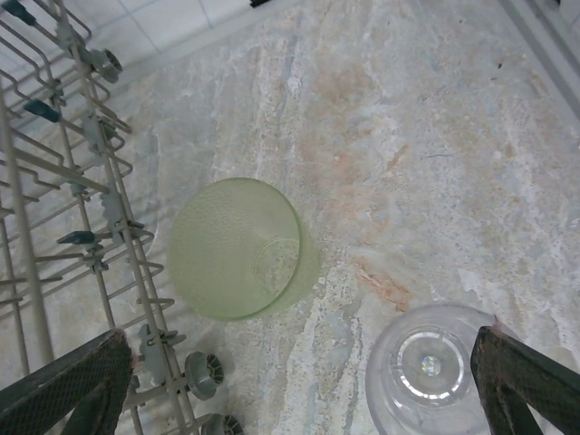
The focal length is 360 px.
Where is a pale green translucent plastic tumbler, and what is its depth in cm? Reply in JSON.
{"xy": [245, 260], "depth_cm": 30.3}
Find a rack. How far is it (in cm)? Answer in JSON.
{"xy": [59, 94], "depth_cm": 36.0}
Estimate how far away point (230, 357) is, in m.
0.291
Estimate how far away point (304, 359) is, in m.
0.277
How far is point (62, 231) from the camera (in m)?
0.364
